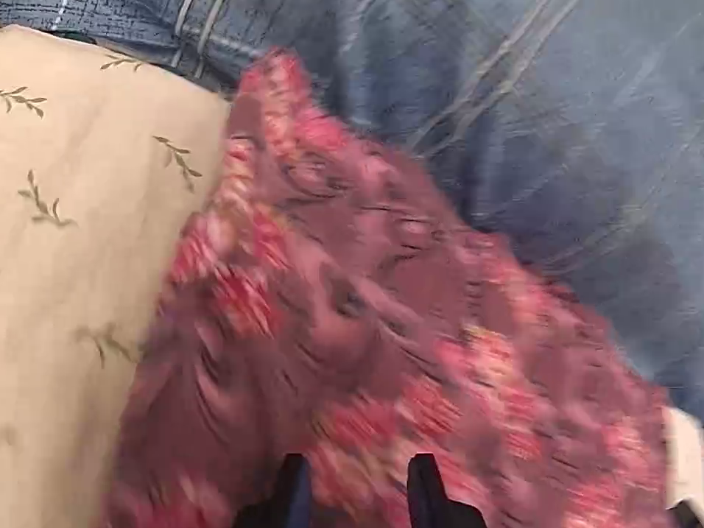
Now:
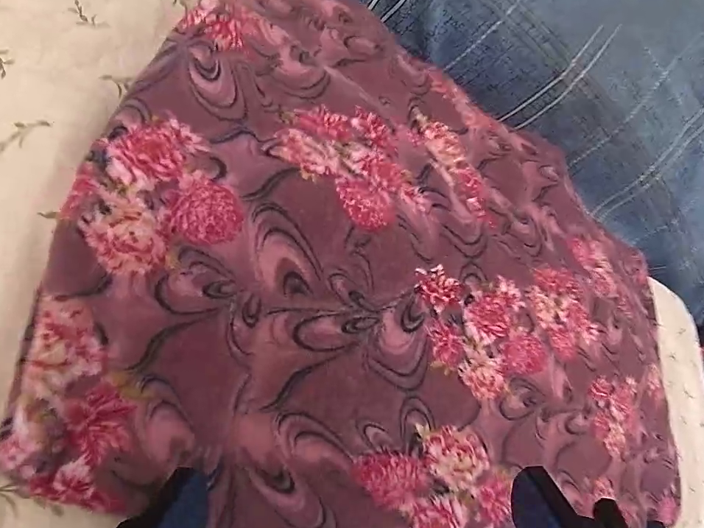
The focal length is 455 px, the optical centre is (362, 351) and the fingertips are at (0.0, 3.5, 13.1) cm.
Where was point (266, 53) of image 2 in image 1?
[300, 306]
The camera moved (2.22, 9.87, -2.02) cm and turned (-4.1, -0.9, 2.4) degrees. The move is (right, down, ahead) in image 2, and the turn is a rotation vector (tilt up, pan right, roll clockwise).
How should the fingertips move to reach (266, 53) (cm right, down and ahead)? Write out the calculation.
Match in image 1: (300, 306)
Lens distortion: too large to triangulate
Depth by eye: about 15.0 cm
Right of the camera: about -3.8 cm
Down from the camera: about -11.9 cm
From the fingertips = (right, down, depth) - fingertips = (-3.8, -11.9, 15.0) - (0.0, 3.5, 13.1) = (-3.8, -15.4, 1.9) cm
Between the fingers? no
